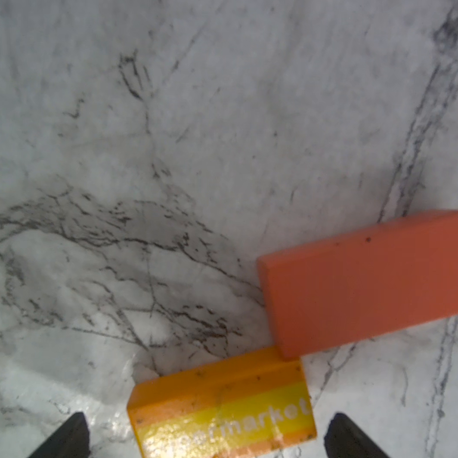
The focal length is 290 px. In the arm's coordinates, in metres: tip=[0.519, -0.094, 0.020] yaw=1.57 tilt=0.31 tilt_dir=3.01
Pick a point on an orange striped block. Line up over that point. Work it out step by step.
Orange striped block: pixel (222, 429)
Where the gripper would land: (204, 432)
Gap right in the image ≈ 0.006 m
Gap up in the image ≈ 0.001 m
Image right, in the arm's axes = (cos(yaw), sin(yaw)) = (cos(1.57), sin(1.57)) = (0.001, 1.000)
Image up, in the arm's axes = (-sin(yaw), cos(yaw)) = (-1.000, 0.001)
Move = gap right × image right + gap up × image up = 0.006 × (0.001, 1.000) + 0.001 × (-1.000, 0.001) = (-0.001, 0.006) m
New position = tip + move = (0.519, -0.094) + (-0.001, 0.006) = (0.518, -0.088) m
Distance to move = √((-0.001)² + 0.006²) = 0.006 m
Lined up already (within 0.02 m)? 0.006 < 0.02, so yes
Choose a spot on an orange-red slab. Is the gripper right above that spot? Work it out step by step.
Orange-red slab: pixel (363, 284)
Where the gripper would land: (204, 432)
Gap right in the image ≈ 0.048 m
Gap up in the image ≈ 0.046 m
Image right, in the arm's axes = (cos(yaw), sin(yaw)) = (cos(1.57), sin(1.57)) = (0.001, 1.000)
Image up, in the arm's axes = (-sin(yaw), cos(yaw)) = (-1.000, 0.001)
Move = gap right × image right + gap up × image up = 0.048 × (0.001, 1.000) + 0.046 × (-1.000, 0.001) = (-0.046, 0.048) m
New position = tip + move = (0.519, -0.094) + (-0.046, 0.048) = (0.473, -0.046) m
Distance to move = √((-0.046)² + 0.048²) = 0.066 m
Lined up (within 0.02 m)? 0.066 ≥ 0.02, so no
